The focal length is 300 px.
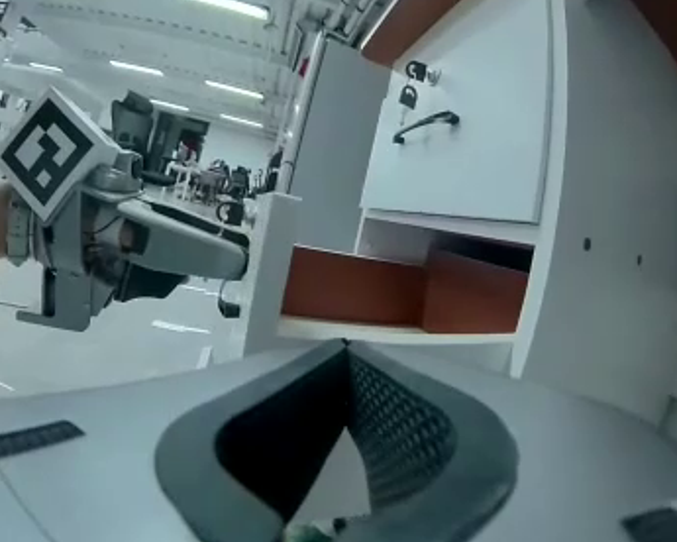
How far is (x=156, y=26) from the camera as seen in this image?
9.750ft

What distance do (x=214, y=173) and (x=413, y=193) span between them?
4294 mm

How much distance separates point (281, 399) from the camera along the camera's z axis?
8.4 centimetres

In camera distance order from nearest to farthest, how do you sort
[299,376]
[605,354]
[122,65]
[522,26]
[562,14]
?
[299,376]
[562,14]
[522,26]
[605,354]
[122,65]

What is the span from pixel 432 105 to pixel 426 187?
0.095 m

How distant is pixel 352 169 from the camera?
5.514 ft

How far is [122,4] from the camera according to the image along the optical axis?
2.536m

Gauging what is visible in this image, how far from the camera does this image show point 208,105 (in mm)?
3623

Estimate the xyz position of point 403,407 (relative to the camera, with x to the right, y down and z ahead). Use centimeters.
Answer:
(1.8, 4.1, 8.7)

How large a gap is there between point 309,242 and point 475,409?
1.671 metres

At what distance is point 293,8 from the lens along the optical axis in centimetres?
270.0

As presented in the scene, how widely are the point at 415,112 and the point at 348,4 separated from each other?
299.2 centimetres

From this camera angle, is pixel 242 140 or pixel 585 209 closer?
pixel 585 209

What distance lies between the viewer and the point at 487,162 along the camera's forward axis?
0.190 metres

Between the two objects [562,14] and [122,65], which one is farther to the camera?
[122,65]

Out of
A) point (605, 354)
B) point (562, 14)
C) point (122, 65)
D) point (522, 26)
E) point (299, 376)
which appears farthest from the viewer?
point (122, 65)

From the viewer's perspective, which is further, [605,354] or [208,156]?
[208,156]

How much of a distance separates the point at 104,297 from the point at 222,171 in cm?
429.1

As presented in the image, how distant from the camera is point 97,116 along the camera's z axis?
1.318 meters

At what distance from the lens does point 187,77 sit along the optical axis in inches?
134.60

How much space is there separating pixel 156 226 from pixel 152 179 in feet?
8.492

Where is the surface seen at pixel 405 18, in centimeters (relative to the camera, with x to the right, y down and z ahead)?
(8.7, -32.5, 29.1)

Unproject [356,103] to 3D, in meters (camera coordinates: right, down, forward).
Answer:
(0.101, -1.001, 1.583)
